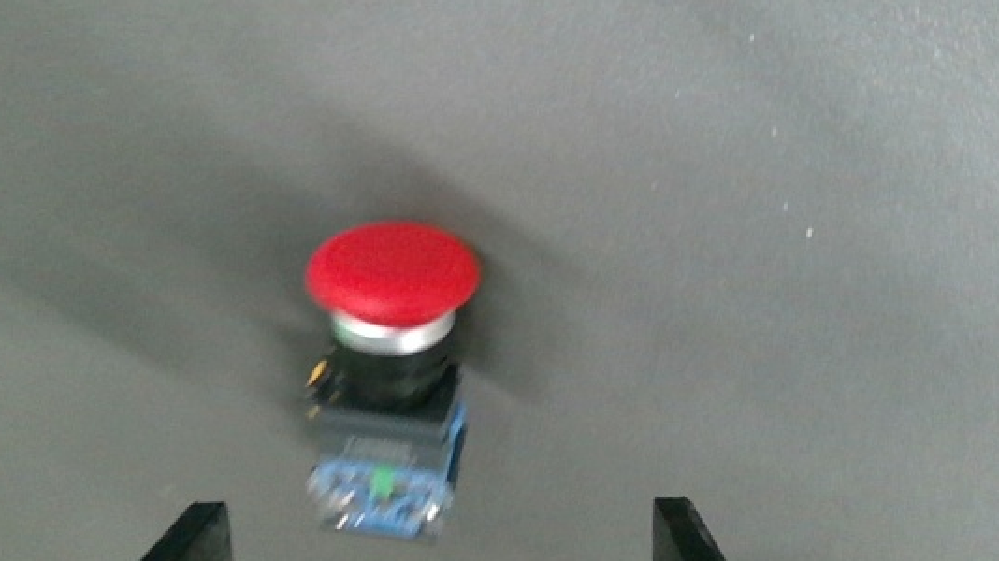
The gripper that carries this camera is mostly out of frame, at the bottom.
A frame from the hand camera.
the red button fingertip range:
6 cm
